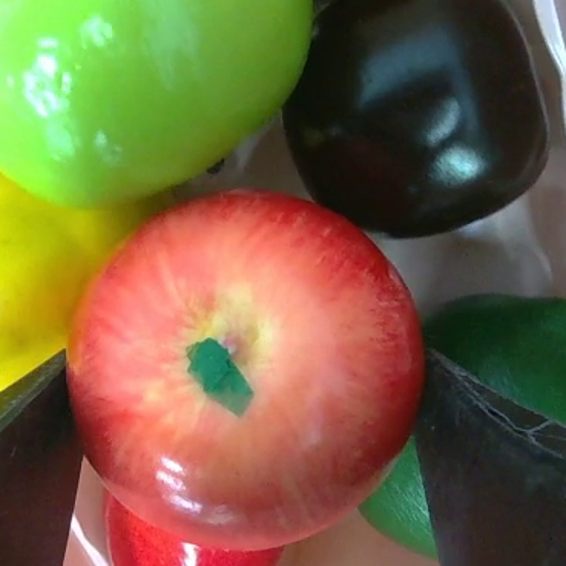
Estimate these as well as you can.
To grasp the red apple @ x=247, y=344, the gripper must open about 6.7 cm.
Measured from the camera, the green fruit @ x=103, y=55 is 10.1 cm away.
